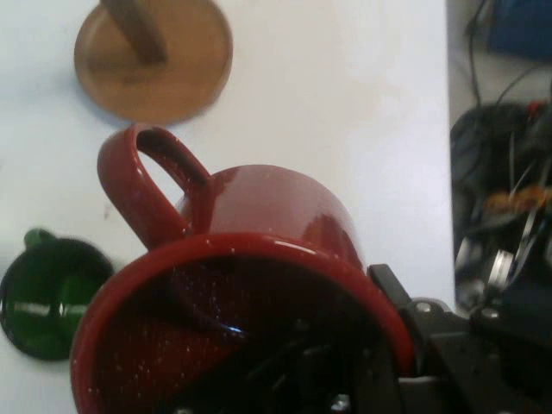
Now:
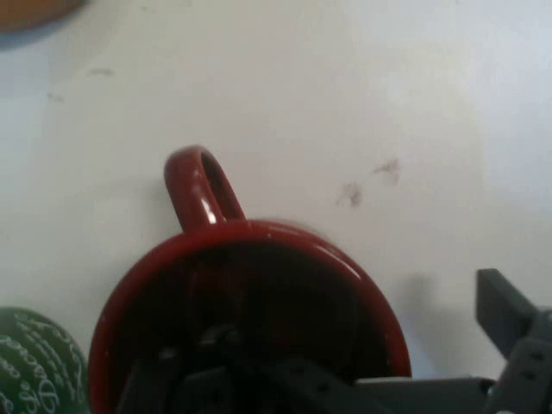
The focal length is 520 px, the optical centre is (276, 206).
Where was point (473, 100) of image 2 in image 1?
[372, 193]
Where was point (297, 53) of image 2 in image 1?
[288, 155]
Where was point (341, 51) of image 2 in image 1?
[310, 158]
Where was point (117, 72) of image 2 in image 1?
[197, 149]
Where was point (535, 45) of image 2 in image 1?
[406, 171]
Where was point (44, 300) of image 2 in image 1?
[130, 258]
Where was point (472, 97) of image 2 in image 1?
[371, 191]
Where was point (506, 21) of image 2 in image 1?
[393, 158]
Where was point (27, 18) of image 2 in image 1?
[159, 117]
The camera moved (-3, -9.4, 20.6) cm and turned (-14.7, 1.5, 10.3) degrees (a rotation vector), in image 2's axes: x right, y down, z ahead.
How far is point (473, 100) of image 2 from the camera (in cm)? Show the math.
In image 1: (372, 193)
Lens distortion: small
Corrected for the turn = (372, 193) rotated by (14.7, -1.5, -10.3) degrees = (346, 40)
Parallax in x = 346 − 473 = -127 px
Pixels from centre = 346 − 276 = 70 px
Depth = (focal length × move right − pixels from centre × move ahead) / parallax = (520 × (-3) − 70 × 20.6) / (-127) = (-1560 − 1442) / (-127) = -3002 / (-127) = 23.6 cm
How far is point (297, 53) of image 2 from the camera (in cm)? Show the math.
In image 1: (288, 155)
Lens distortion: small
Corrected for the turn = (288, 155) rotated by (14.7, -1.5, -10.3) degrees = (252, 14)
Parallax in x = 252 − 297 = -45 px
Pixels from centre = 252 − 276 = -24 px
Depth = (focal length × move right − pixels from centre × move ahead) / parallax = (520 × (-3) − (-24) × 20.6) / (-45) = (-1560 − (-494.4)) / (-45) = -1065.6 / (-45) = 23.7 cm
